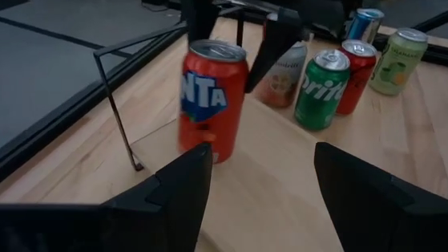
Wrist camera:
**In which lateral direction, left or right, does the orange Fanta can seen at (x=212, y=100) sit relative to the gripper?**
I'm going with left.

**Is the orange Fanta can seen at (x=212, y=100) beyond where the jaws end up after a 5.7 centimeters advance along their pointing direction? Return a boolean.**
True

